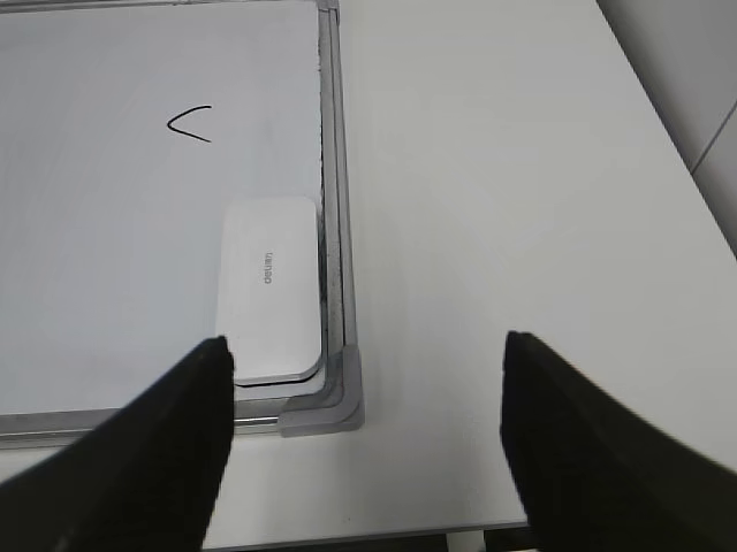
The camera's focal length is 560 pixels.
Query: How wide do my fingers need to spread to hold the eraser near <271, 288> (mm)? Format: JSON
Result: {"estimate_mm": 64}
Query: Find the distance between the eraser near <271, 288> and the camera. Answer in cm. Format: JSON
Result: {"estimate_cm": 34.8}
